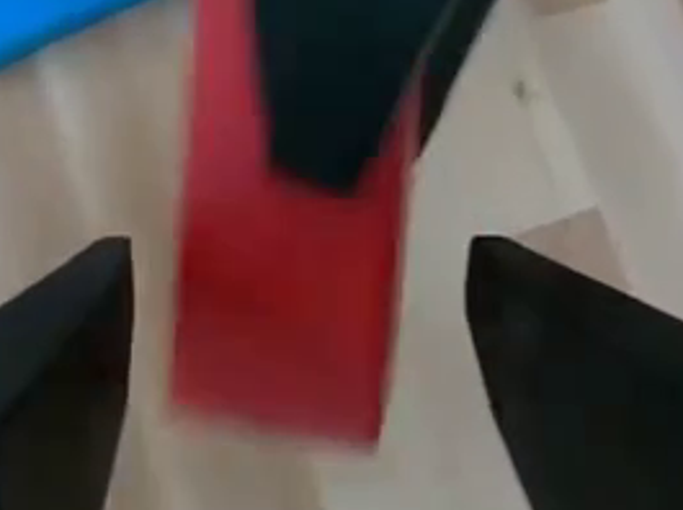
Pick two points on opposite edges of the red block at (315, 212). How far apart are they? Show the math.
Real size ≈ 2.8 cm
Edges: (185, 204), (403, 219)
Apparent size = √((403 - 185)² + (219 - 204)²) = 219 px
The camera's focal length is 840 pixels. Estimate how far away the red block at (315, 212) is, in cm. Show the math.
Depth = focal length × real size / apparent size = 840 × 2.8 / 219 = 10.7 cm
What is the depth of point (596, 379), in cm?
7.6
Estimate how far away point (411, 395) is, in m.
0.261
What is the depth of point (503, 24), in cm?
31.1
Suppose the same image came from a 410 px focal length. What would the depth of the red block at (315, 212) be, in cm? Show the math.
Depth = focal length × real size / apparent size = 410 × 2.8 / 219 = 5.2 cm
